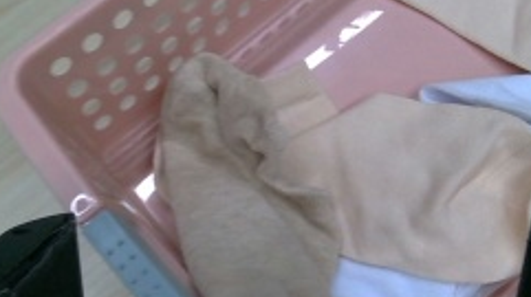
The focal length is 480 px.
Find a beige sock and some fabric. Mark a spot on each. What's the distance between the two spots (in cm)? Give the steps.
Beige sock: pixel (256, 225), depth ≈ 20.1 cm
Fabric: pixel (432, 170), depth ≈ 21.4 cm
Offset across the image ≈ 8.2 cm
Depth offset = 21.4 - 20.1 = 1.3 cm
Straight-line distance = sqrt(offset across the image^2 + depth offset^2) = sqrt(8.2^2 + 1.3^2) = 8.3 cm
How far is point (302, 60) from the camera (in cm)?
25.3
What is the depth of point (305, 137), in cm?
23.0
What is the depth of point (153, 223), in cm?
22.8
